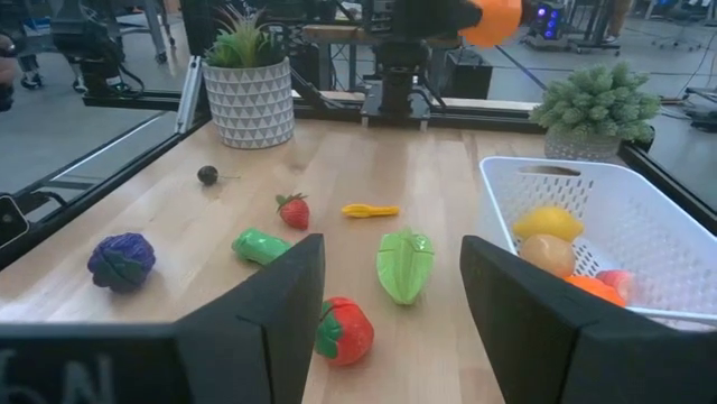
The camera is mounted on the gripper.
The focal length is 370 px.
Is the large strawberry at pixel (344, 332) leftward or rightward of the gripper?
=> left
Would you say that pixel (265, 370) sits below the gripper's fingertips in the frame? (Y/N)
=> Y
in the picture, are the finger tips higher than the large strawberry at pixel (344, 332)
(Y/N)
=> Y
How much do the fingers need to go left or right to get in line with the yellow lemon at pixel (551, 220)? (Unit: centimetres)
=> 18.0 centimetres right
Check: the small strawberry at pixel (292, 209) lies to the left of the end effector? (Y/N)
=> Y
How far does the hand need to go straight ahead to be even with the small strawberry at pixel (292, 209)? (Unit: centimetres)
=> about 27.1 centimetres
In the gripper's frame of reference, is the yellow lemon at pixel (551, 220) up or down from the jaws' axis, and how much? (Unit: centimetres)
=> 8.8 centimetres down
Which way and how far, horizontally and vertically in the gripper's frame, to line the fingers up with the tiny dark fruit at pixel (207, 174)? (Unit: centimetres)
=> 20.6 centimetres left, then 8.0 centimetres down
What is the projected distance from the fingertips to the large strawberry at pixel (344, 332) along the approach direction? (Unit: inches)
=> about 4.1 inches
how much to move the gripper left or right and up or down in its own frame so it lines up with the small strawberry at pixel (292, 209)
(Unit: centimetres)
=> 8.0 centimetres left, then 9.2 centimetres down
